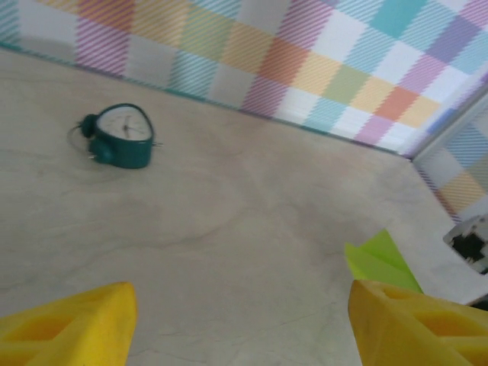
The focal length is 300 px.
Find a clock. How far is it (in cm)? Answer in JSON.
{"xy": [119, 133], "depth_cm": 40.6}
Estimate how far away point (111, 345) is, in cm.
7.7
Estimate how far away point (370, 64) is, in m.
0.685
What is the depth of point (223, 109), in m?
0.648
